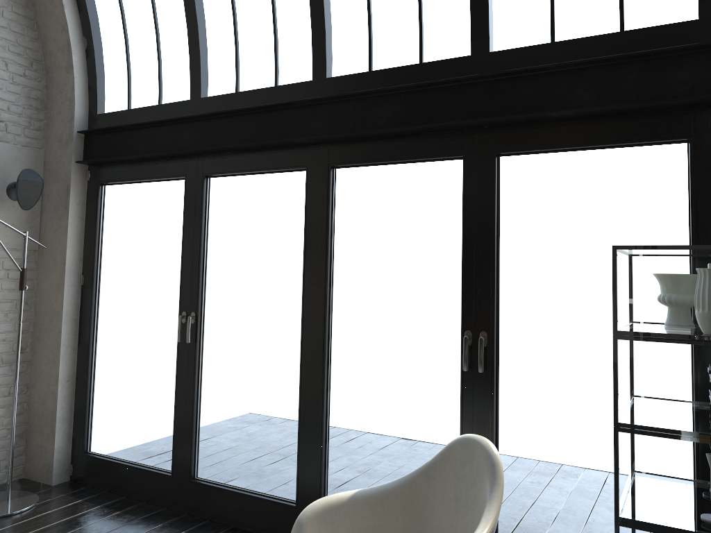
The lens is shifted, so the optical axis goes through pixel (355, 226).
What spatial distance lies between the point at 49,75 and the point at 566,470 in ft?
17.3

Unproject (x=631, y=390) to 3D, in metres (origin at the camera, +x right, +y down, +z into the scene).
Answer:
(1.09, 0.65, 2.43)

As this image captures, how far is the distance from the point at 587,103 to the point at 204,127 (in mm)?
2455

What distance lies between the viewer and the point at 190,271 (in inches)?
164

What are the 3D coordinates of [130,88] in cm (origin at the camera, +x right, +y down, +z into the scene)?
(-170, -104, 463)

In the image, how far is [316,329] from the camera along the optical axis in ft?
12.0

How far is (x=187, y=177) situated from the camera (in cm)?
426

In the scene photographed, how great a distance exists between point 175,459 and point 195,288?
1145 mm

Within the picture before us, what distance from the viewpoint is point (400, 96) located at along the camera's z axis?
3457 millimetres

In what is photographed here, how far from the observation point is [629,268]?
2.47m

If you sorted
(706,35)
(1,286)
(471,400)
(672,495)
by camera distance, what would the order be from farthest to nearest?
(1,286), (471,400), (706,35), (672,495)

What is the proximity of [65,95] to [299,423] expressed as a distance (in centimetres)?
311

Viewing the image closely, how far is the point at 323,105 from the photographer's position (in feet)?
12.2

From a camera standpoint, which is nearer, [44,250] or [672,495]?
[672,495]

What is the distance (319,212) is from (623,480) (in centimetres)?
340

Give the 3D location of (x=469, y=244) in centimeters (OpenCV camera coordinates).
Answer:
(60, 10, 323)

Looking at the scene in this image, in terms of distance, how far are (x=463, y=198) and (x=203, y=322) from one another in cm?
199

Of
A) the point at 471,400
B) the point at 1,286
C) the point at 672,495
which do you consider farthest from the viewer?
the point at 1,286

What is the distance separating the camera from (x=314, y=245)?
12.1ft

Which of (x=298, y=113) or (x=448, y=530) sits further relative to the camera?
(x=298, y=113)

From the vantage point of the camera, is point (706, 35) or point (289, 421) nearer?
point (706, 35)

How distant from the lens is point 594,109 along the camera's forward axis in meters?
2.89

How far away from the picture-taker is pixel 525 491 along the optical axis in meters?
4.61
